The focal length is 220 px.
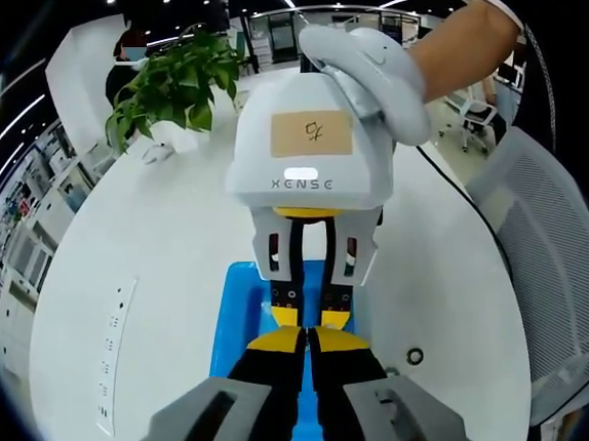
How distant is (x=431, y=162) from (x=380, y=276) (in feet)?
0.93

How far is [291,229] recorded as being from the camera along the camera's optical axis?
14.3 cm

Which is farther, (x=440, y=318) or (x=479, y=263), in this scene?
(x=479, y=263)

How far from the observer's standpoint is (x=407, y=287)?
8.52 inches

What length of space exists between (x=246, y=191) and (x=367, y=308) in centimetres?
19.9

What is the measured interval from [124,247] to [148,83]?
364 mm

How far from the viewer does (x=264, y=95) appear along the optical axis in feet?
0.23

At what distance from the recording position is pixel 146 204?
414mm

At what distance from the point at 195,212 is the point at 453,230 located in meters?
0.42

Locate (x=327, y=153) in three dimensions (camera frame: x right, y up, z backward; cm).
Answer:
(1.0, 2.0, -6.2)

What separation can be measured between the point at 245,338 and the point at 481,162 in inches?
91.72

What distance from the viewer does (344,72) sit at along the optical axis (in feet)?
0.21

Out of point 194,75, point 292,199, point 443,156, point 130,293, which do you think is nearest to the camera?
point 292,199

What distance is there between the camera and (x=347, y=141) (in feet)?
0.20

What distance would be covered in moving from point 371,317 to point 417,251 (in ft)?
0.35

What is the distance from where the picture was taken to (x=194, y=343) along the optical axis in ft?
0.68

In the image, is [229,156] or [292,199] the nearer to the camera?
[292,199]

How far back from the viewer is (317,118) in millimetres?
63

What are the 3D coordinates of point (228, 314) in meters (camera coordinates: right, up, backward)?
(-0.064, -0.088, -0.186)

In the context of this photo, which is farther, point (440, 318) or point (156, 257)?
point (156, 257)

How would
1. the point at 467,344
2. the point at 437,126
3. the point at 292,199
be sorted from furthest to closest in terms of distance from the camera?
the point at 437,126
the point at 467,344
the point at 292,199

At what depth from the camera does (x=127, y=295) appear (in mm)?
259

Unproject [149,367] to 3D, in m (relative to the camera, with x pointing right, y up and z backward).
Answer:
(-0.192, -0.185, -0.183)
